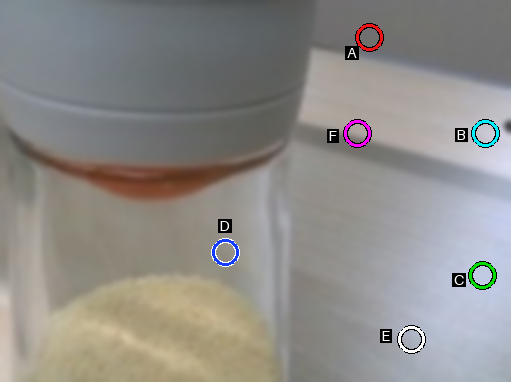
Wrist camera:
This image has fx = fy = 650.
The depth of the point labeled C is 285 mm.
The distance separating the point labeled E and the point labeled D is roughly 143 mm.
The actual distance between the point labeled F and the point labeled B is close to 90 mm.
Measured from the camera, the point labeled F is 424 mm away.
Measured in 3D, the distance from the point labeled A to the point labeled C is 1595 mm.
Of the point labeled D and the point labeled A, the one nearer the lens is the point labeled D.
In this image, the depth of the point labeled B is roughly 442 mm.
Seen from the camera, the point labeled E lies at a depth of 243 mm.
